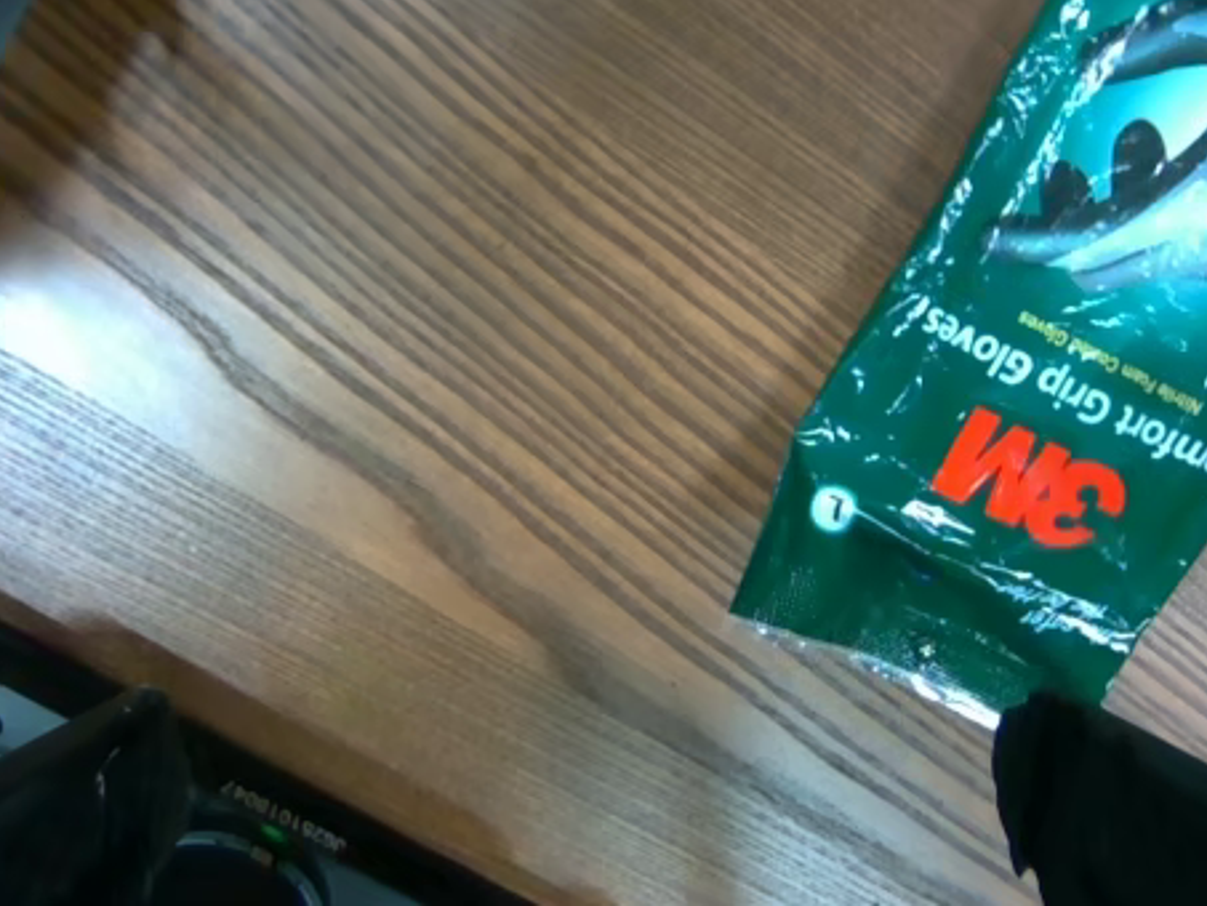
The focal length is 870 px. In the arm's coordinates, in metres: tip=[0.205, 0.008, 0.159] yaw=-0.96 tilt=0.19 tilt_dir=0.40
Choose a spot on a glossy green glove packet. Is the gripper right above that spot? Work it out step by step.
Glossy green glove packet: at (1203, 174)
Going straight down, the gripper lands at: (578, 385)
Gap right in the picture ≈ 0.171 m
Gap up in the picture ≈ 0.065 m
Picture right, in the arm's axes = (cos(yaw), sin(yaw)) = (cos(-0.96), sin(-0.96)) = (0.574, -0.819)
Picture up, in the arm's axes = (-sin(yaw), cos(yaw)) = (0.819, 0.574)
Move = gap right * picture right + gap up * picture up = 0.171 * (0.574, -0.819) + 0.065 * (0.819, 0.574) = (0.151, -0.103) m
Target = tip + move = (0.205, 0.008) + (0.151, -0.103) = (0.356, -0.095) m
Length of the move = sqrt(0.151^2 + (-0.103)^2) = 0.183 m
Lined up (within 0.02 m)? 0.183 >= 0.02, so no
